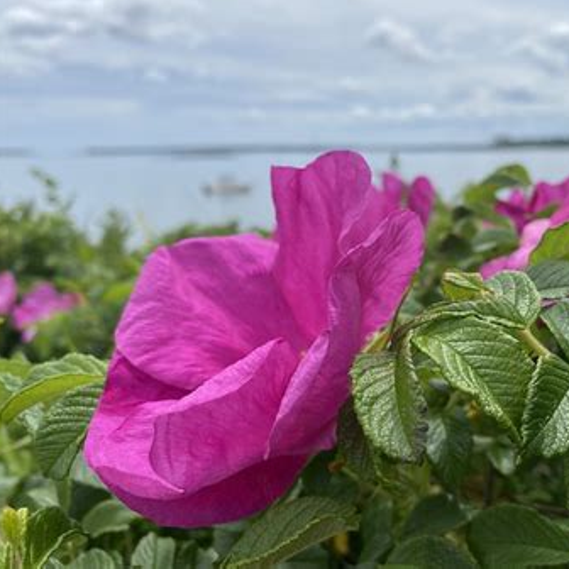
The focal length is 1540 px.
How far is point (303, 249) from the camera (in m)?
0.34
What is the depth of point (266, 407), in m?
0.30
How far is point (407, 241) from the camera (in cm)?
31.4
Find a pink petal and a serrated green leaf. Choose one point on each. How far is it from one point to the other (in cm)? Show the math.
Pink petal: pixel (348, 331), depth: about 30.6 cm
Serrated green leaf: pixel (481, 364), depth: about 28.2 cm
Gap across the image: about 2.6 cm
Depth gap = 30.6 - 28.2 = 2.4 cm
Straight-line distance = sqrt(gap across the image^2 + depth gap^2) = sqrt(2.6^2 + 2.4^2) = 3.5 cm
